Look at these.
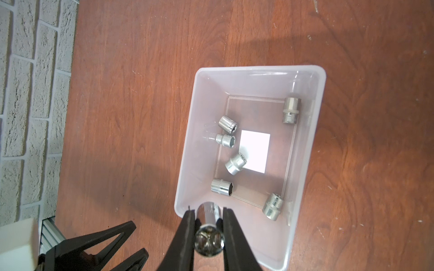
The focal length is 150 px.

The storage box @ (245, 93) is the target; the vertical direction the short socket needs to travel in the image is up.
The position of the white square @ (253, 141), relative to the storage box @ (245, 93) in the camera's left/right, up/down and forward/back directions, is 12 mm right, 57 mm down and 3 mm forward.
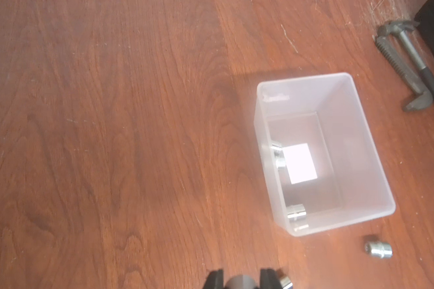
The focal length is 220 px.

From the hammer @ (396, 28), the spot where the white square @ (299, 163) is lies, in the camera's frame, 176 mm left, 201 mm down and 72 mm back.
